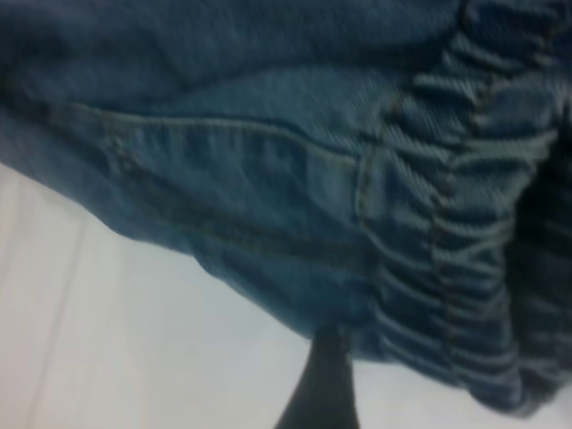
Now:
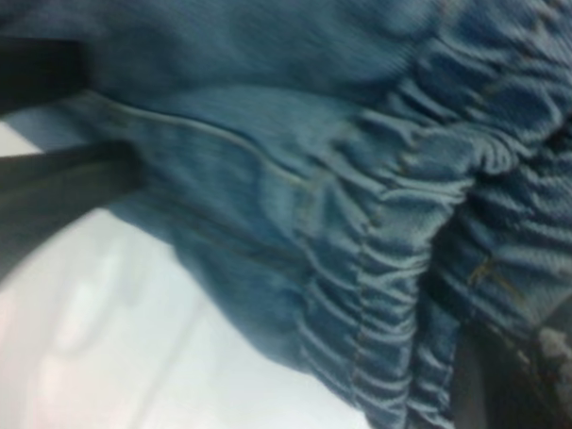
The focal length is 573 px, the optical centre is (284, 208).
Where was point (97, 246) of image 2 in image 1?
[34, 216]
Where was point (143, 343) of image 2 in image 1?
[84, 301]
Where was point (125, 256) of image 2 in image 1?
[59, 223]
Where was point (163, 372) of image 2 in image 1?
[105, 325]
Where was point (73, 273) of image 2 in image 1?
[15, 245]
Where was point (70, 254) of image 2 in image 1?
[10, 226]
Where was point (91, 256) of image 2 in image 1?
[29, 227]
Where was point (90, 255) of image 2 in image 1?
[28, 226]
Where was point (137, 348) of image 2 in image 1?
[80, 307]
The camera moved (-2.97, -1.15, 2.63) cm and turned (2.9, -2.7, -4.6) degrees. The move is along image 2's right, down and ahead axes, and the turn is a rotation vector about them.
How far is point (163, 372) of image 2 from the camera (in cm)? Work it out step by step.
Same point in image 1: (105, 325)
Lens distortion: small
With the camera's turn undone = (105, 325) rotated by (-2.9, 2.7, 4.6) degrees = (123, 340)
Parallax in x = 123 - 163 = -40 px
Pixels from centre = 123 - 284 = -161 px
Depth = (focal length * move right - pixels from centre * move ahead) / parallax = (573 * (-2.97) - (-161) * 2.63) / (-40) = (-1701.81 - (-423.43)) / (-40) = -1278.38 / (-40) = 32.0 cm
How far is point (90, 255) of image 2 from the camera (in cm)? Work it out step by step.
Same point in image 1: (28, 226)
Lens distortion: small
With the camera's turn undone = (28, 226) rotated by (-2.9, 2.7, 4.6) degrees = (58, 235)
Parallax in x = 58 - 90 = -32 px
Pixels from centre = 58 - 284 = -226 px
Depth = (focal length * move right - pixels from centre * move ahead) / parallax = (573 * (-2.97) - (-226) * 2.63) / (-32) = (-1701.81 - (-594.38)) / (-32) = -1107.43 / (-32) = 34.6 cm
